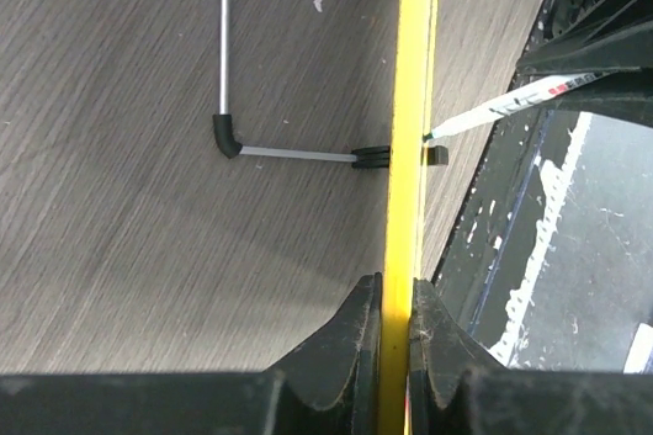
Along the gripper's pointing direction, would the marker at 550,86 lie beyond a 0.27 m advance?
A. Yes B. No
B
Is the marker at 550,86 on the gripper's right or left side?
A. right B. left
A
